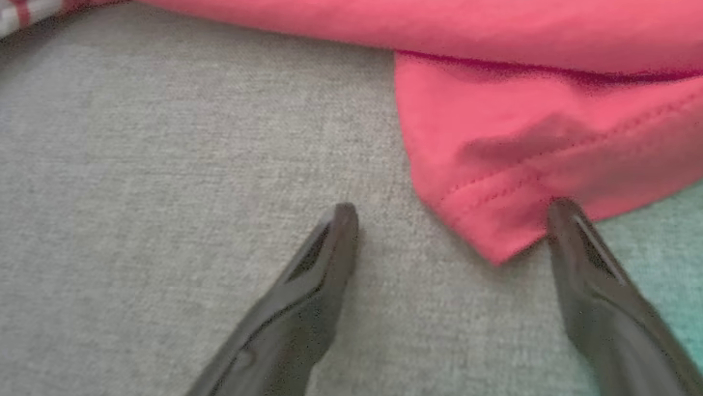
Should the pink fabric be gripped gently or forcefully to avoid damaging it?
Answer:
Gently
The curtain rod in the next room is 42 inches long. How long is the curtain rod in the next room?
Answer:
The curtain rod is 42 inches long.
distance from camera to the garment seen at (501, 216), in millimeters? A rough figure will do. Reply in plain English.
Answer:
Around 92 millimetres.
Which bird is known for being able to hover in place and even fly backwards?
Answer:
The hummingbird can hover and fly backwards.
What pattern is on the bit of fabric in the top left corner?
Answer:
Red and white stripes
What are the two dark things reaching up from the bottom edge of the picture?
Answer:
Gripper fingers
Would you say the surface at (379, 33) or the surface at (294, 51) is farther from the camera? Reply in plain English.
Answer:
My answer is the surface at (294, 51).
